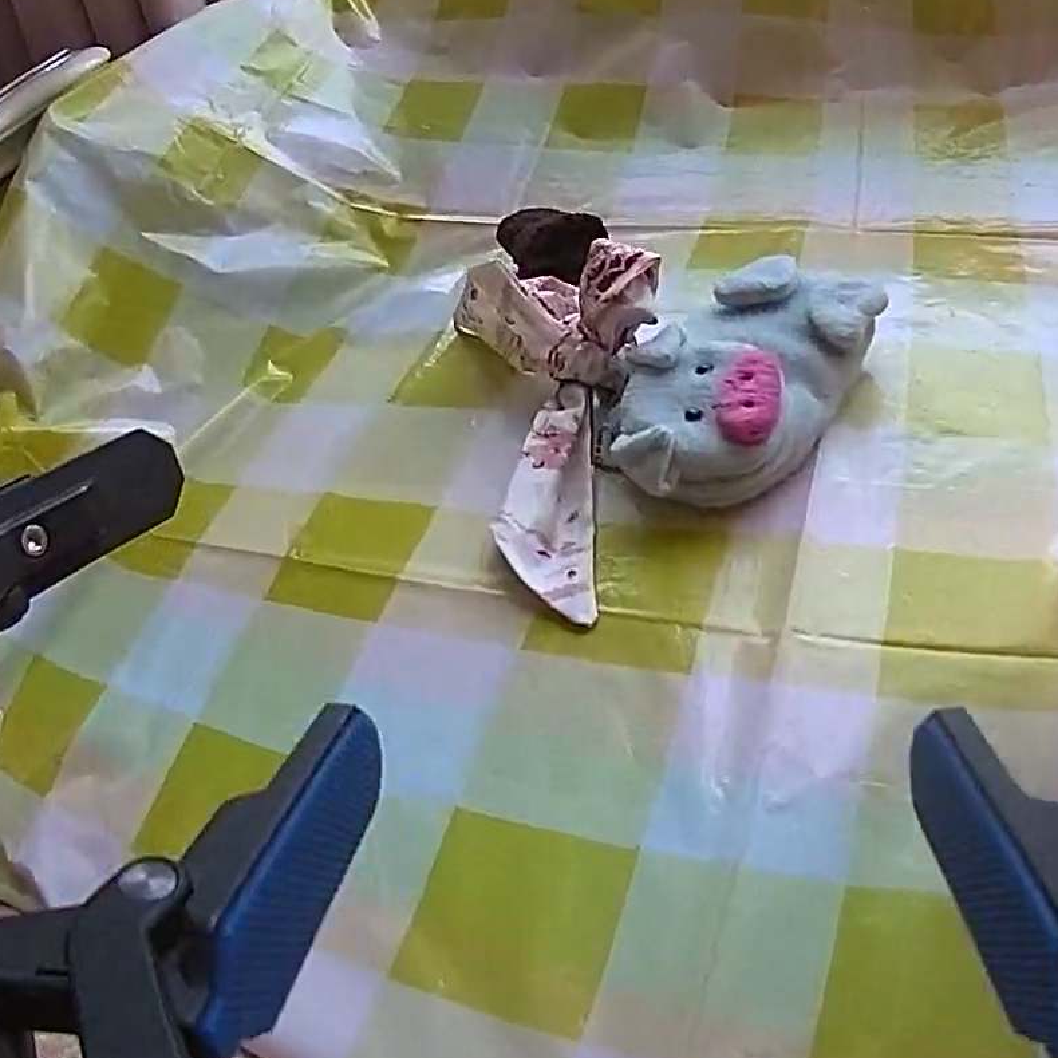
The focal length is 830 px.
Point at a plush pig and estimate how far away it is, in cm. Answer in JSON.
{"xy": [730, 399], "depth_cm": 27.0}
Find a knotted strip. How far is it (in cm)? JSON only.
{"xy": [556, 426], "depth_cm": 30.5}
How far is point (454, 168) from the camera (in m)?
0.48
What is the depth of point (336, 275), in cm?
44.2
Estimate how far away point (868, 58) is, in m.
0.46
